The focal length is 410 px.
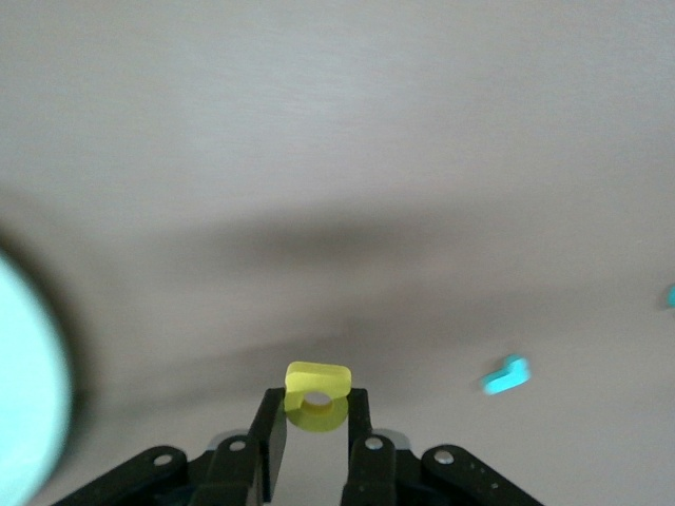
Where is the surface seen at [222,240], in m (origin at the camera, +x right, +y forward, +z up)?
(-0.062, 0.215, 0.009)

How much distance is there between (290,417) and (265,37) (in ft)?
0.566

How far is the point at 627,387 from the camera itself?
0.256 m

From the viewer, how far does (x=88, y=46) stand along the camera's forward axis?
0.190 m

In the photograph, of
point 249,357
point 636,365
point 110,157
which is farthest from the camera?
point 636,365

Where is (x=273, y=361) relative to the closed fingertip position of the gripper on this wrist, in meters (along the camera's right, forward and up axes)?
(-0.028, 0.067, 0.004)

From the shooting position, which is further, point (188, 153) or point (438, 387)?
point (438, 387)

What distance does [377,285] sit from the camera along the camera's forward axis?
227mm

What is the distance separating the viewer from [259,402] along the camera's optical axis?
23.6cm

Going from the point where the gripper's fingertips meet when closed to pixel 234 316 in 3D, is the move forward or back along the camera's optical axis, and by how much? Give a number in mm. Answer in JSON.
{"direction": "forward", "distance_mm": 60}

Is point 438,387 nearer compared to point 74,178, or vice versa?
point 74,178

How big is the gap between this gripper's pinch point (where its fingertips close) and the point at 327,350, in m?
0.069

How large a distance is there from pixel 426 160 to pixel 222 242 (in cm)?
11.6

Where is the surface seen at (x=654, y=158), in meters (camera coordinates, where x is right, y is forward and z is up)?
(0.174, 0.225, 0.055)

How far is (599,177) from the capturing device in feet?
0.738

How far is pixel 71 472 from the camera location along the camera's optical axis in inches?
9.26

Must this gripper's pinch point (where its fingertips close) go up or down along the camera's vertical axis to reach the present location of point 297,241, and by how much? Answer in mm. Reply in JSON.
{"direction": "up", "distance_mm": 71}

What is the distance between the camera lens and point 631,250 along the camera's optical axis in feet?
0.774

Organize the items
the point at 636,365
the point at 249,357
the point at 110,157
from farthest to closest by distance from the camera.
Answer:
1. the point at 636,365
2. the point at 249,357
3. the point at 110,157

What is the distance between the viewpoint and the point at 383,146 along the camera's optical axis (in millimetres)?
211

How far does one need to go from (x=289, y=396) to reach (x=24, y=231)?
0.545 ft

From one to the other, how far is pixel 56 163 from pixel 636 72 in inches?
11.87

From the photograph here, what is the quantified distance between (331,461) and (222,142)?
195 millimetres

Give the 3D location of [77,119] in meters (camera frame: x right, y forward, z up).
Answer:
(-0.128, 0.197, 0.067)

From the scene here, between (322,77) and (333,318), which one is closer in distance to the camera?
(322,77)

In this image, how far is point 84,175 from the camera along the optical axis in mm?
202

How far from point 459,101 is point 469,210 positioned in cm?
5.7
